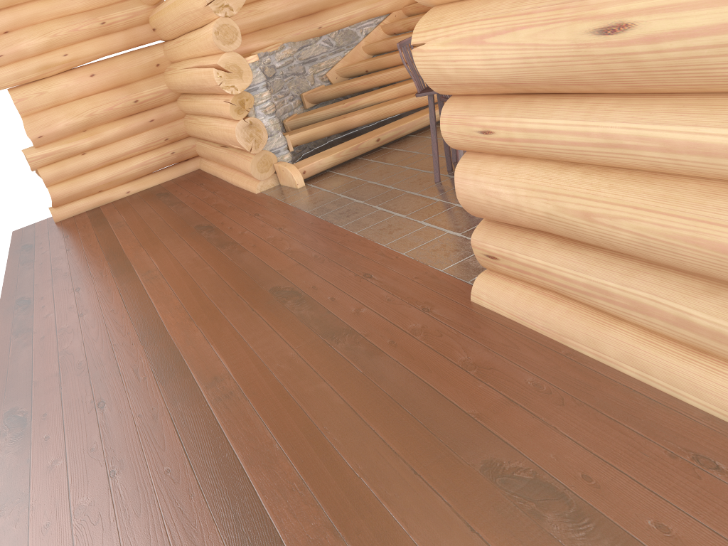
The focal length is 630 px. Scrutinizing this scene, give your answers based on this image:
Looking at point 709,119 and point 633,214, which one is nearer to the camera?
point 709,119

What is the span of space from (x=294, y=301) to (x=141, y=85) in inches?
261

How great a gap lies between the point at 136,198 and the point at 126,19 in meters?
2.61

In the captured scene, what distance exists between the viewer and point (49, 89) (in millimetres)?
9084

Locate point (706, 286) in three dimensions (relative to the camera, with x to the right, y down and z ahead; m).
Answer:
(1.31, 0.05, 2.41)

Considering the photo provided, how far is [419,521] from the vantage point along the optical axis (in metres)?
2.36

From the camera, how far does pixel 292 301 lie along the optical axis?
4483 millimetres

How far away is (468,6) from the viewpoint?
2.93 m

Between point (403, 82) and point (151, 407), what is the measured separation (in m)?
6.23

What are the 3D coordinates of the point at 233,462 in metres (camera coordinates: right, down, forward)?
(-0.62, 0.90, 3.00)

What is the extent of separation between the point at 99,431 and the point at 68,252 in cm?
468

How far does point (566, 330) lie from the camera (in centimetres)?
308

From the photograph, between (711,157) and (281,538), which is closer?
(711,157)

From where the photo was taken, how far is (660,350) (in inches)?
104

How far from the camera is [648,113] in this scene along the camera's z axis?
2.26 m

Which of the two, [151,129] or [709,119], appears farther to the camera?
[151,129]

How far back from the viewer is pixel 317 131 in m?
7.93

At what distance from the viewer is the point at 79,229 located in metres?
8.62

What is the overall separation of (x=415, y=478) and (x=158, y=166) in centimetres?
858

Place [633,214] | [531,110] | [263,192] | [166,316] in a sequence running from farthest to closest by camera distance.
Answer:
[263,192]
[166,316]
[531,110]
[633,214]

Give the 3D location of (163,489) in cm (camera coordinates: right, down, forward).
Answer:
(-94, 102, 296)

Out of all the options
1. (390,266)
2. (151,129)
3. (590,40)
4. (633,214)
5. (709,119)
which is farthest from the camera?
(151,129)

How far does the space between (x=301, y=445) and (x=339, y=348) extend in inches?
32.5
